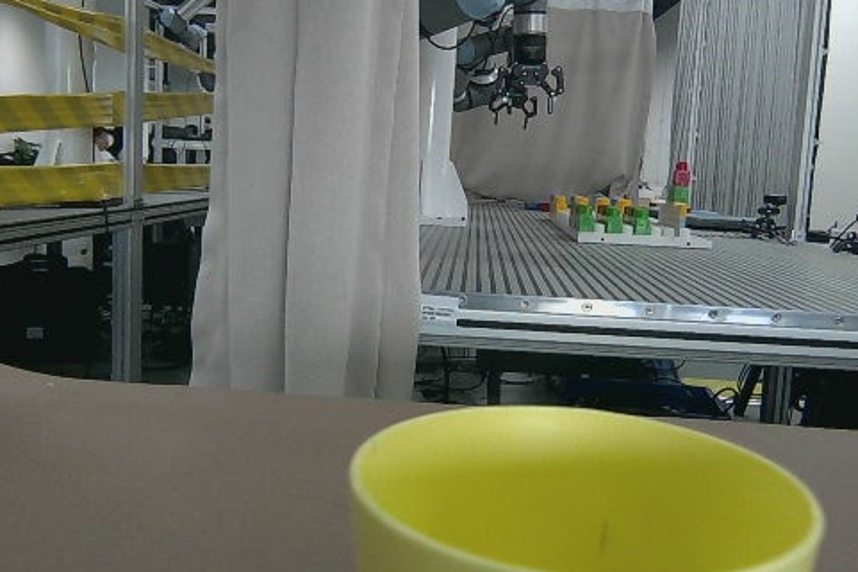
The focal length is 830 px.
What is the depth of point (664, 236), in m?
1.84
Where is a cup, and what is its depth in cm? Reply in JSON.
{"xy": [546, 544], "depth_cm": 19.6}
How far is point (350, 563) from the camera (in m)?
0.29
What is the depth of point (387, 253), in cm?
102.6
